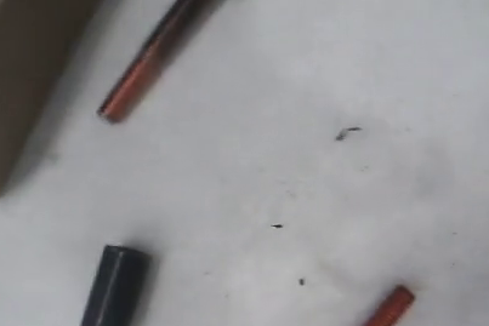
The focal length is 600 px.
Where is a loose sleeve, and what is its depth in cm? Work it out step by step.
Position in the image: (114, 291)
Endpoints: (93, 285), (140, 300)
Apparent size = √((140 - 93)² + (300 - 285)²) = 49 px
Real size ≈ 1.8 cm
Depth = focal length · real size / apparent size = 600 · 1.8 / 49 = 22.0 cm
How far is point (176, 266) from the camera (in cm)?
23.2
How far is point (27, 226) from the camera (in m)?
0.232
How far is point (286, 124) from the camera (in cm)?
23.0
